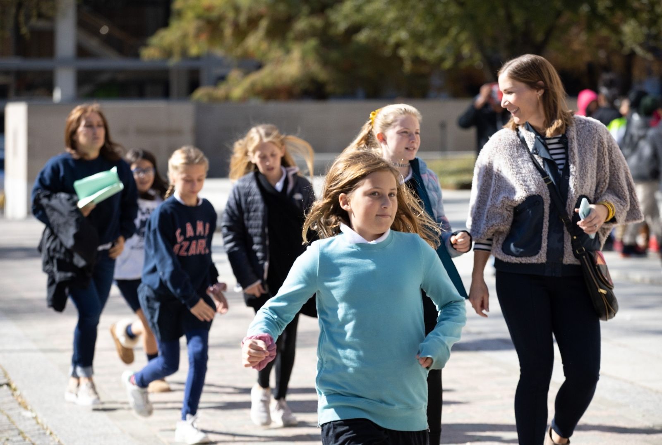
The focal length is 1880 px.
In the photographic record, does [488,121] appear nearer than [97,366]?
No

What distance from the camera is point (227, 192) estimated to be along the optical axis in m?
37.4

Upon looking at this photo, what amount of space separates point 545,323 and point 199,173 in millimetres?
3075

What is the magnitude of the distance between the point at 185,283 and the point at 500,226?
2471 millimetres

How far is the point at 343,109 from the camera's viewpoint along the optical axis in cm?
5144

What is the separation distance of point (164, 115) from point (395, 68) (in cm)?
2232

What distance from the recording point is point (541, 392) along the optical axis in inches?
324

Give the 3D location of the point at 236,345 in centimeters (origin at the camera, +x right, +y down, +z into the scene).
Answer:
(-77, 100, 1516)

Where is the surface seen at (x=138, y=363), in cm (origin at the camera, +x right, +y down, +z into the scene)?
(-143, 105, 1397)

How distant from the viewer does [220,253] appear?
2539 centimetres

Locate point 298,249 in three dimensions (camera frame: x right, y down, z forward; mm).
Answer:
(-190, 159, 11000)

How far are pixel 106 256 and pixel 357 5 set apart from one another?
35472 millimetres

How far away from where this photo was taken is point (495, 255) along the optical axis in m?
8.44

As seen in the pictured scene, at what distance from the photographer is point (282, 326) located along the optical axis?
662cm

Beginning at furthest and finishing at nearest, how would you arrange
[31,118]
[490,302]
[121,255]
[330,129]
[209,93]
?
[209,93], [330,129], [31,118], [490,302], [121,255]

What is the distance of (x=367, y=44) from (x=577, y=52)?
7.12 metres

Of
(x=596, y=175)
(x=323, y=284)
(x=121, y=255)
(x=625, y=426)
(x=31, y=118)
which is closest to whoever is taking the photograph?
(x=323, y=284)

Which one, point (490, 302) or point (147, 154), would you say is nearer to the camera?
point (147, 154)

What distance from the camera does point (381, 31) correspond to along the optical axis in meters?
46.0

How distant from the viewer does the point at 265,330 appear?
636 centimetres

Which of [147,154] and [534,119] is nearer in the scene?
[534,119]

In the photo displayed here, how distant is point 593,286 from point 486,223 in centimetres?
64

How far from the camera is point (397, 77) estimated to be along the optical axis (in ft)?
207
